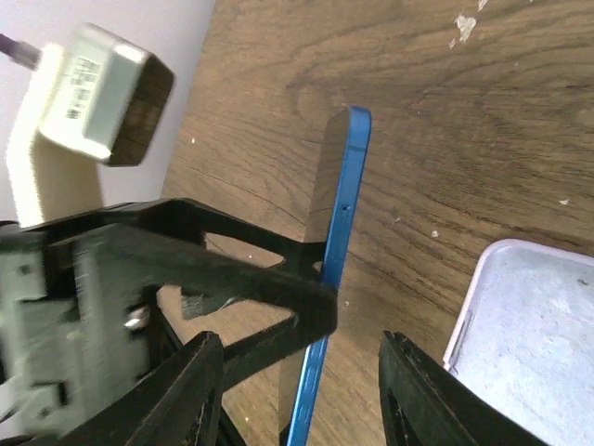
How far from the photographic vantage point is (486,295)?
0.171m

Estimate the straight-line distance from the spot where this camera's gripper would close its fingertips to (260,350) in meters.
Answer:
0.027

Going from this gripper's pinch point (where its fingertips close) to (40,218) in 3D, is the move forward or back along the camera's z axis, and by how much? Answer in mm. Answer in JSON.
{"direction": "forward", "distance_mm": 26}

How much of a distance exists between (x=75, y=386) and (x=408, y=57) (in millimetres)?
234

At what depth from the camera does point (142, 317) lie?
0.104 m

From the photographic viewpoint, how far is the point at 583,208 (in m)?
0.150

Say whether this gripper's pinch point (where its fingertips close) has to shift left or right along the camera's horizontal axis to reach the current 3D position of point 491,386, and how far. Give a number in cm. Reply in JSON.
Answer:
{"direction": "right", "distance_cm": 8.9}

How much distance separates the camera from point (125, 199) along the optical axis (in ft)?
1.712

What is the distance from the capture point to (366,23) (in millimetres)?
254

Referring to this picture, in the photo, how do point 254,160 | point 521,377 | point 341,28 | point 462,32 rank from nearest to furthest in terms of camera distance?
point 521,377
point 462,32
point 341,28
point 254,160

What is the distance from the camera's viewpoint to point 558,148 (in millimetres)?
159

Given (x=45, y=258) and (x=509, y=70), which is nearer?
(x=45, y=258)

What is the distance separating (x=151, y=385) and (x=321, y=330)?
68mm

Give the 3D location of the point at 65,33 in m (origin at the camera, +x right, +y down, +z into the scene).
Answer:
(-0.266, -0.218, 0.414)

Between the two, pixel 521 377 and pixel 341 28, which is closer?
pixel 521 377

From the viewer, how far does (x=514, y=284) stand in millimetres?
163

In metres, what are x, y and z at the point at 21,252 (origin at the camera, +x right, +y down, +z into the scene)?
(-0.077, 0.008, 0.101)

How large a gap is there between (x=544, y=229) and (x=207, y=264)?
147mm

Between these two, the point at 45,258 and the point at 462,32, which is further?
the point at 462,32

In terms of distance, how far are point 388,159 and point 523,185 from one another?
0.259 ft

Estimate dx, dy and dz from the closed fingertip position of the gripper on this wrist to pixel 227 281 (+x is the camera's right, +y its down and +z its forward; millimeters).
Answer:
(-22, -17, 15)

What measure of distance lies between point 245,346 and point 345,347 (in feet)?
0.421

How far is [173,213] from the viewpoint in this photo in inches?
7.45

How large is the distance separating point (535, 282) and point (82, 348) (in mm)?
175

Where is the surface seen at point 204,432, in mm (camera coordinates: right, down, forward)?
(-21, 48, 82)

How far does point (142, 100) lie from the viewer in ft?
0.422

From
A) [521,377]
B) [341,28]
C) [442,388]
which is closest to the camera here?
[442,388]
